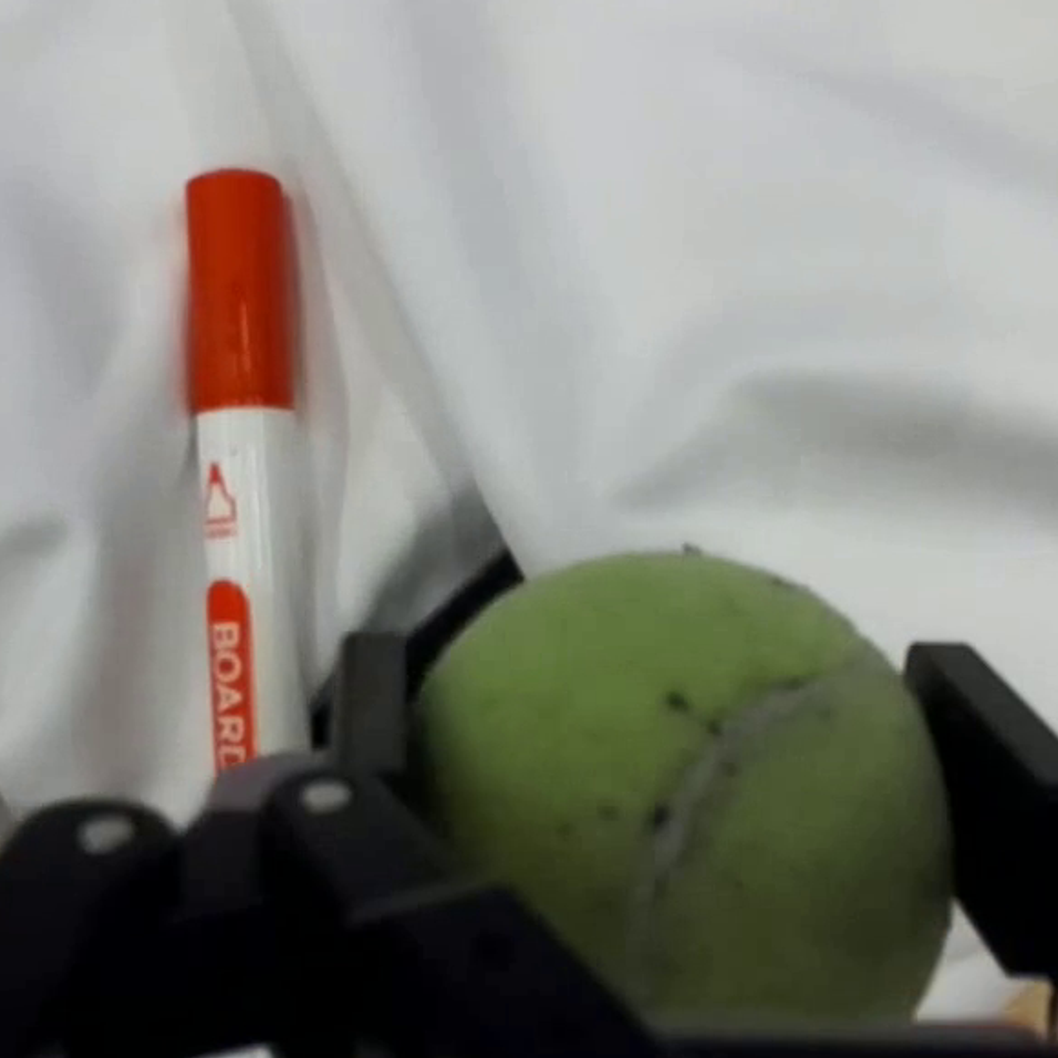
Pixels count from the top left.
- How far off is the green tennis ball from whoever took this picture (mm)? Just the number.
= 130
- How wide does the red cap measure (mm)? Just the number.
= 15
- How far does the rumpled white cloth lie from the point of view of this shot (mm)? Just the number.
= 200
- Estimate the distance between the camera and the red cap. Use mm. Just the number.
= 207
